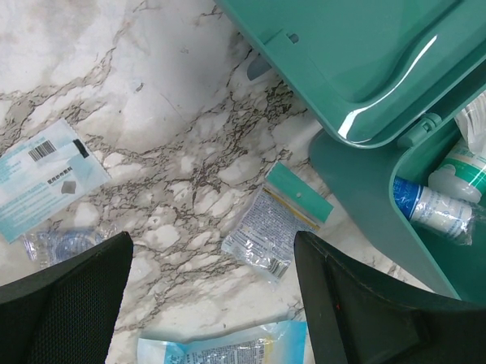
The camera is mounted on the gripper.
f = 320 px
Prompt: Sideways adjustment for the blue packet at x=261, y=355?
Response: Right 1.6 inches.

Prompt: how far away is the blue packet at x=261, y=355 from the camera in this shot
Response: Roughly 12.7 inches.

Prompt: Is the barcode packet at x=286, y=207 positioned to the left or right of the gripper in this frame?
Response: Right.

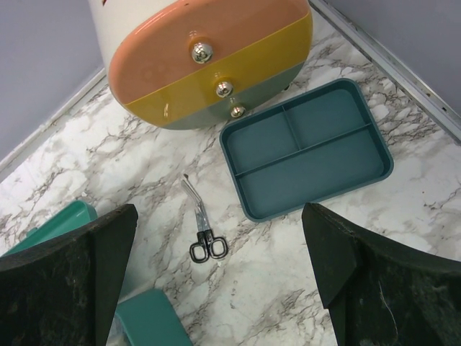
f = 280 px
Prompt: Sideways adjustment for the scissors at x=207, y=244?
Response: Left 1.2 inches.

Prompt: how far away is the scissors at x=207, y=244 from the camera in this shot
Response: Roughly 17.7 inches.

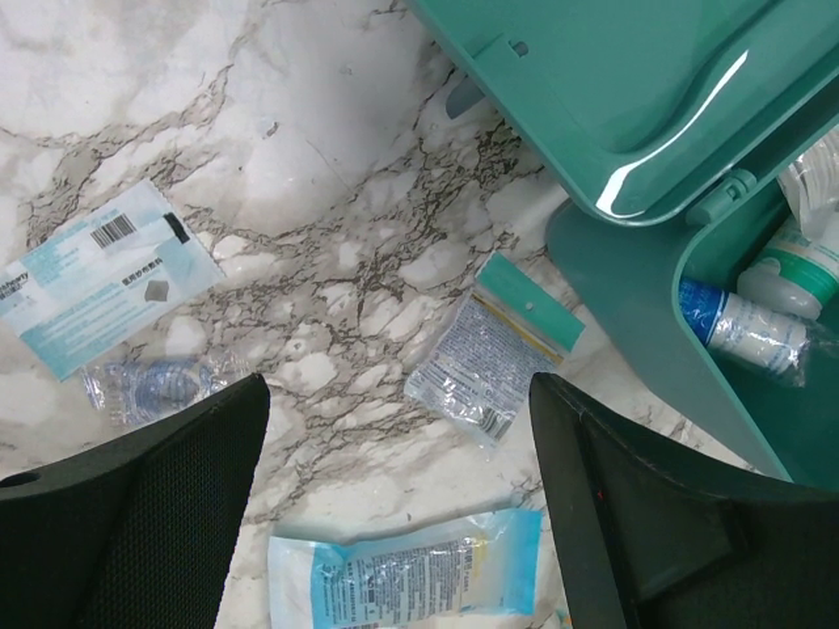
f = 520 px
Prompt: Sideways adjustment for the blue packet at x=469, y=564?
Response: Right 1.4 inches.

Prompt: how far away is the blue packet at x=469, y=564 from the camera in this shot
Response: Roughly 12.8 inches.

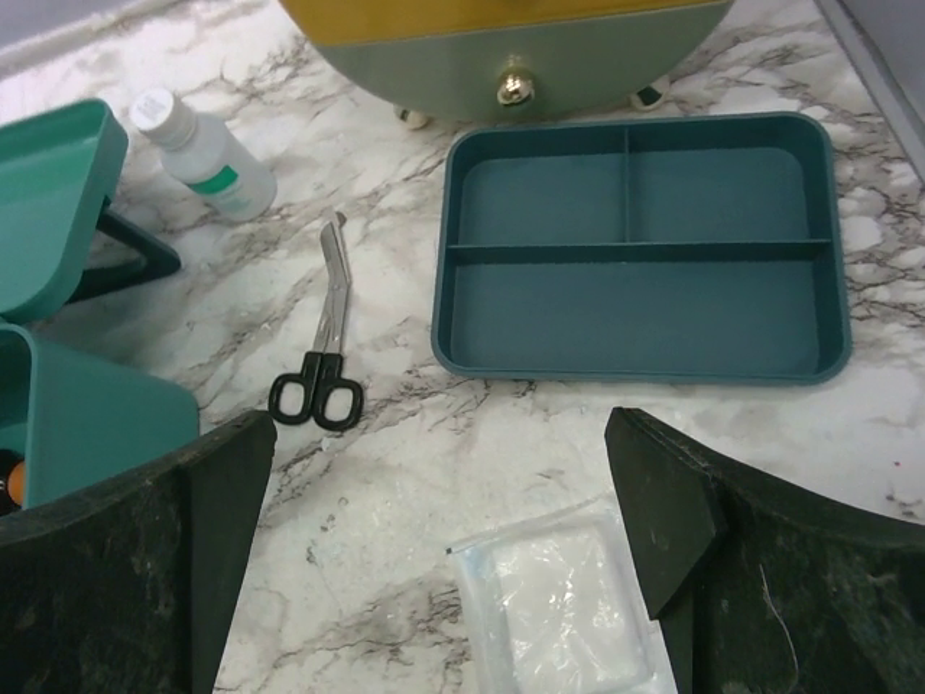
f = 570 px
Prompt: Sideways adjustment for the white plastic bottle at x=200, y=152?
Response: Left 5.8 inches.

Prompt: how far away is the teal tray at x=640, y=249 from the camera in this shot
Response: Roughly 12.7 inches.

